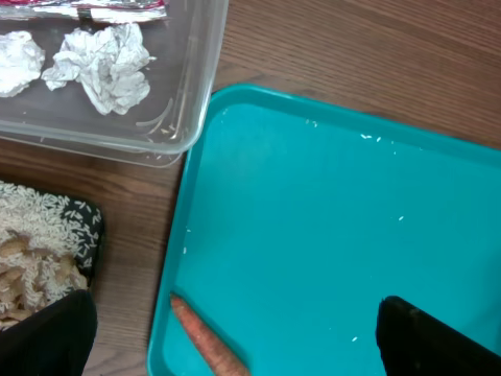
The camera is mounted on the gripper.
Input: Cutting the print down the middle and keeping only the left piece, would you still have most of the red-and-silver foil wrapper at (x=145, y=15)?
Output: Yes.
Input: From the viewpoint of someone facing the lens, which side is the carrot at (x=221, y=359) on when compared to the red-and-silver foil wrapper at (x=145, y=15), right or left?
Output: Left.
